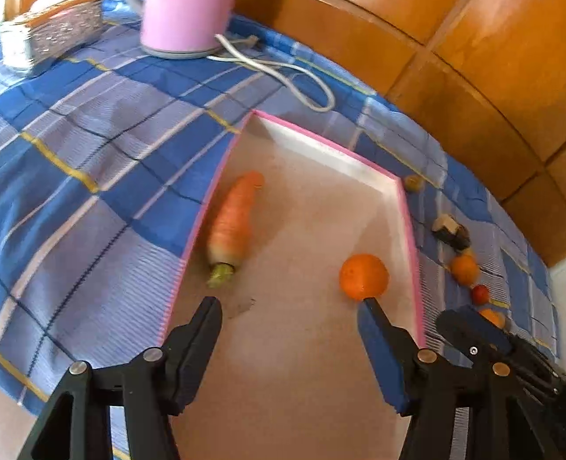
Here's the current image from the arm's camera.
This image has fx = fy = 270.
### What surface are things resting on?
They are on a surface covered with a blue checked cloth.

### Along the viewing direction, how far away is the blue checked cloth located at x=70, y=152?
Approx. 18.7 cm

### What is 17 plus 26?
It's 43.

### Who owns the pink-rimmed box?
Can't tell from the photo.

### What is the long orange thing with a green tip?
It looks like a carrot.

